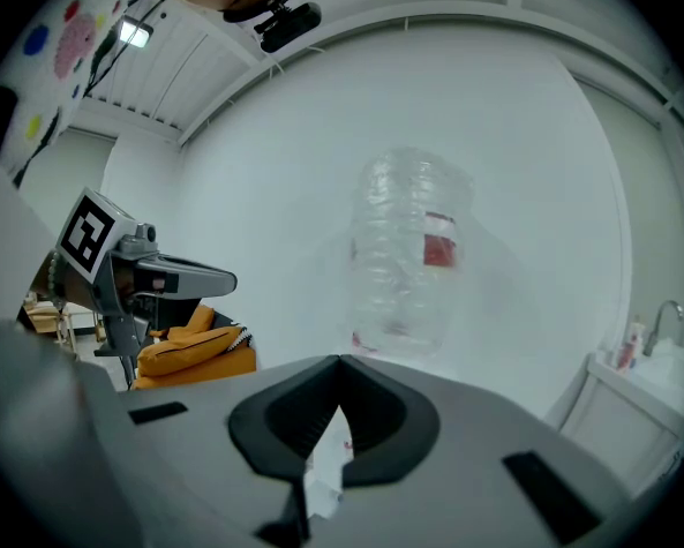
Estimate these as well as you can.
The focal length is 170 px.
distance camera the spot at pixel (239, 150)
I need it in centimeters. About 103.6 cm.
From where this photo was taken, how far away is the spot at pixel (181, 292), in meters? 0.129 m.
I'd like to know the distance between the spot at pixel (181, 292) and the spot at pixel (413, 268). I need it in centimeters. approx 34.3 cm
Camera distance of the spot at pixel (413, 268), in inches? Around 12.3 in.
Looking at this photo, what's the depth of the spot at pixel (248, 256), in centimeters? Close to 92.8 cm.
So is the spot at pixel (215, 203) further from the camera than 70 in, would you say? nope
